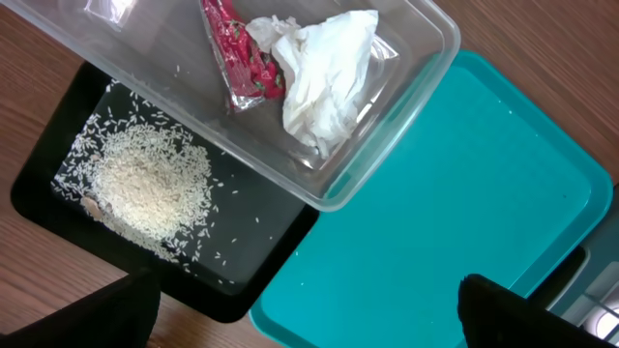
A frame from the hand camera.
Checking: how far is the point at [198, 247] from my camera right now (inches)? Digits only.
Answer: 14.9
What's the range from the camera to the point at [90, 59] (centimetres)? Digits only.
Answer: 23.4
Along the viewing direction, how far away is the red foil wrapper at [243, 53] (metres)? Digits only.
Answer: 0.299
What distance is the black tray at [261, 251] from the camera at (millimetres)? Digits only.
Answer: 386
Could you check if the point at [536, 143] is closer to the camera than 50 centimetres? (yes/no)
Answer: Yes
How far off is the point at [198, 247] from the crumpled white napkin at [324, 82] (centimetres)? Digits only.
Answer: 24.3
